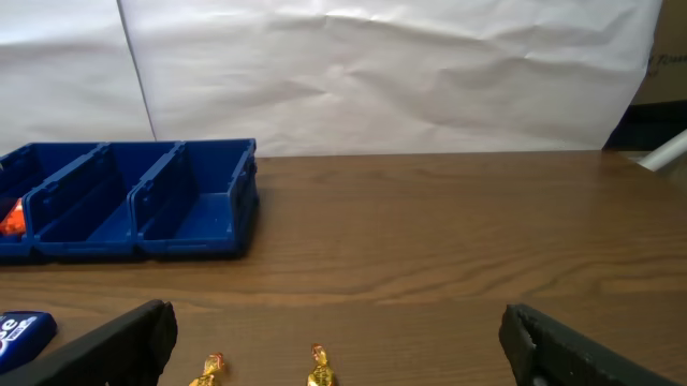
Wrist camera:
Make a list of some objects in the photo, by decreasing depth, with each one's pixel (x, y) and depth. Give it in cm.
- white tube: [674, 148]; 67.3 cm
- white paper sheet: [295, 77]; 54.9 cm
- white paper sheet: [68, 73]; 53.1 cm
- blue plastic bin: [200, 196]; 49.1 cm
- blue plastic bin: [26, 167]; 44.1 cm
- blue plastic bin: [82, 210]; 40.0 cm

